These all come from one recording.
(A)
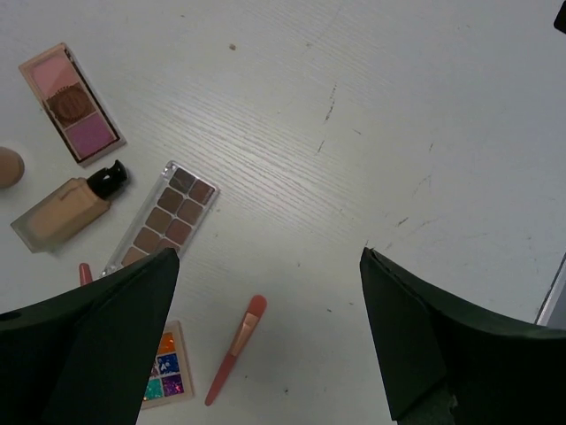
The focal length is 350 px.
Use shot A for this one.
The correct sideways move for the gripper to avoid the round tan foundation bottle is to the right.
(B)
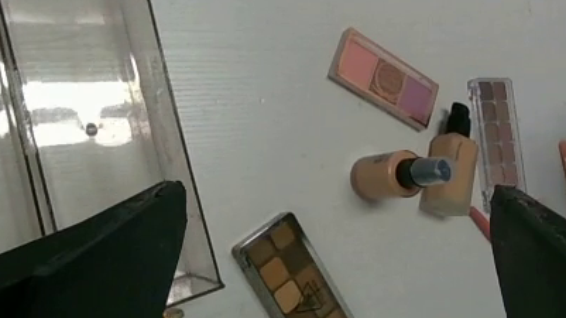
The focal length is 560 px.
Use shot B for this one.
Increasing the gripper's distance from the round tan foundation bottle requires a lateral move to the left.
